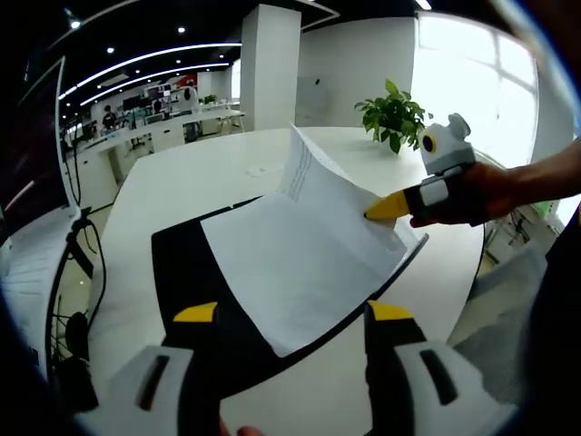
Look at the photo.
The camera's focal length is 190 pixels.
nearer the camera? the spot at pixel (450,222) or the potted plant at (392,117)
Depth-wise, of the spot at pixel (450,222) and the potted plant at (392,117), the nearer is the spot at pixel (450,222).
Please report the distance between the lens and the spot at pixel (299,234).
The spot at pixel (299,234) has a depth from the camera of 13.0 in.
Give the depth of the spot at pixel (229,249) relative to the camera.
In camera coordinates, the spot at pixel (229,249) has a depth of 11.8 in.
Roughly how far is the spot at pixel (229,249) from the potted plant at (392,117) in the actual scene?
As the crow flies, the spot at pixel (229,249) to the potted plant at (392,117) is 35.1 in.
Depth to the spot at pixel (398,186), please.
The picture puts the spot at pixel (398,186) at a depth of 21.0 in.
